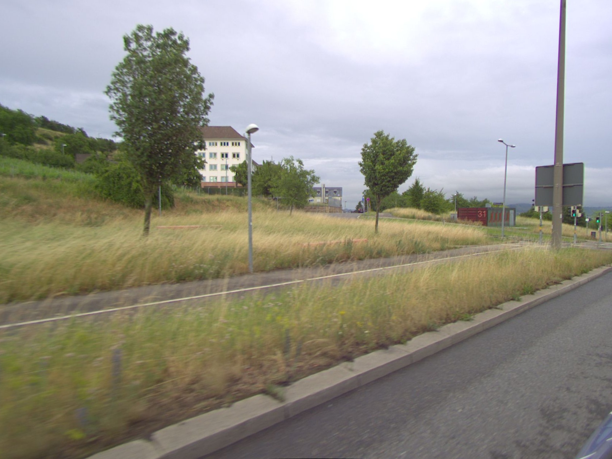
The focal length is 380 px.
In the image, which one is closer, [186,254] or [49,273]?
[49,273]

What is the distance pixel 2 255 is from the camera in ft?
28.0

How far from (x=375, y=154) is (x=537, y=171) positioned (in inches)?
322

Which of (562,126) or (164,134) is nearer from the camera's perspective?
(164,134)

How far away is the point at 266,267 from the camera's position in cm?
1141

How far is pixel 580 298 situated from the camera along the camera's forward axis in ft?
25.0

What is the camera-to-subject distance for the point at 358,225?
85.0 ft

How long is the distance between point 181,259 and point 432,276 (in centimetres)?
647

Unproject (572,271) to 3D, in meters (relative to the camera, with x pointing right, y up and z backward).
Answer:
(7.50, -1.14, -10.45)

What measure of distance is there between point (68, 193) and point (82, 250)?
89.2 ft

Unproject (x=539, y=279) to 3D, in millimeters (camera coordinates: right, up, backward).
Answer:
(5416, -1108, -8643)

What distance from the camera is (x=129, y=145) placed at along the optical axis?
42.5 ft

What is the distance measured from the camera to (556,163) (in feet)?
54.6

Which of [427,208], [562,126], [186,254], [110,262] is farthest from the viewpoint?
[427,208]

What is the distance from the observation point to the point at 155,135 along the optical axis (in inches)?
472

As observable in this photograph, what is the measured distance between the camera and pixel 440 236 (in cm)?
2207

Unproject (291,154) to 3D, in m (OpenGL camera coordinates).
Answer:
(-1.42, 7.22, -38.10)

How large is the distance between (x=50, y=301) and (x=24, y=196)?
88.1ft

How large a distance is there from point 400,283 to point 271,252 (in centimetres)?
529

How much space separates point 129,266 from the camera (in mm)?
9268

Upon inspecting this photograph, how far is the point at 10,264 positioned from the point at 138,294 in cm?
277

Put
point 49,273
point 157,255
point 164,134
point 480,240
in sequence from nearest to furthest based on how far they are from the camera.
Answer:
1. point 49,273
2. point 157,255
3. point 164,134
4. point 480,240
